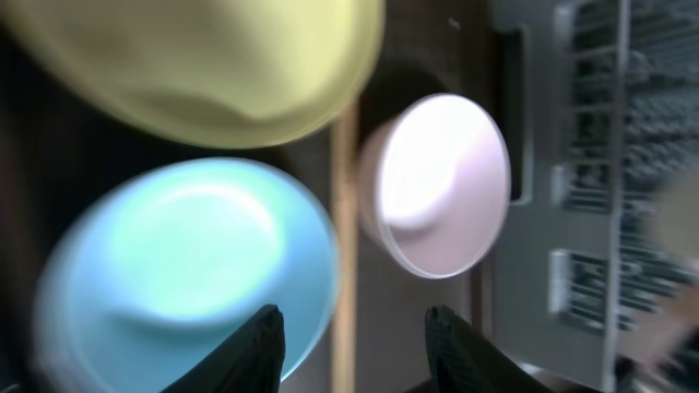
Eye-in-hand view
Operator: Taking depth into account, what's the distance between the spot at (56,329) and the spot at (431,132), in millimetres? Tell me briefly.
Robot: Measured point to point, the spot at (56,329) and the spot at (431,132) are 236 millimeters apart.
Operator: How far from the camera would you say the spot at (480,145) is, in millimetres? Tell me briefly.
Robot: The spot at (480,145) sits 264 millimeters from the camera.
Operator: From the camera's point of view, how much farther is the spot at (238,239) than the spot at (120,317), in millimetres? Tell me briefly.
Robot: The difference in camera distance, the spot at (238,239) minus the spot at (120,317), is 37 millimeters.
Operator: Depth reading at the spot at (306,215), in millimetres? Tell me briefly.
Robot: From where the picture was taken, the spot at (306,215) is about 194 millimeters away.
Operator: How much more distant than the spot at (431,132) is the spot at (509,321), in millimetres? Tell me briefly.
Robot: The front-to-back separation from the spot at (431,132) back to the spot at (509,321) is 73 millimeters.
